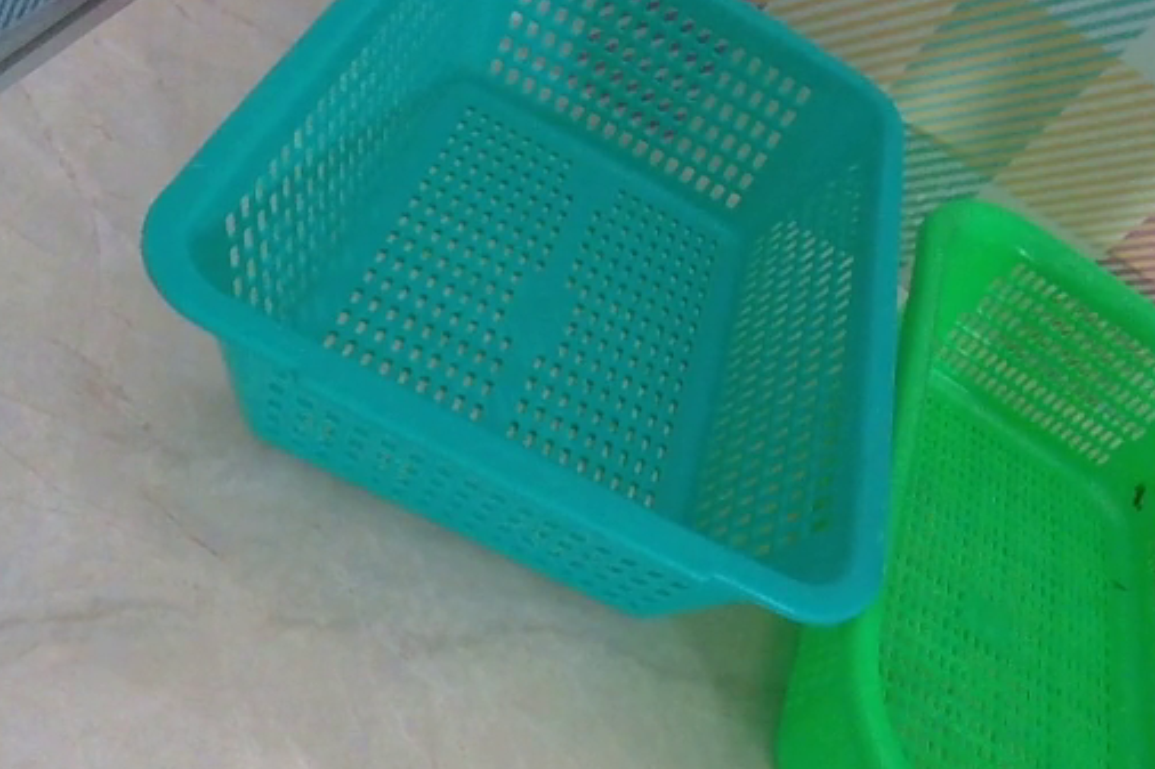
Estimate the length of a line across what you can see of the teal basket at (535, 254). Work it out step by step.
Actual span ≈ 26.1 cm
Edge pixels: (252, 95), (891, 399)
Span in the image = √((891 − 252)² + (399 − 95)²) = 708 px
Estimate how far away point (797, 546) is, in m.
0.333
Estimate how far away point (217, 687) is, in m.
0.309
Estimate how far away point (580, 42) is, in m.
0.494
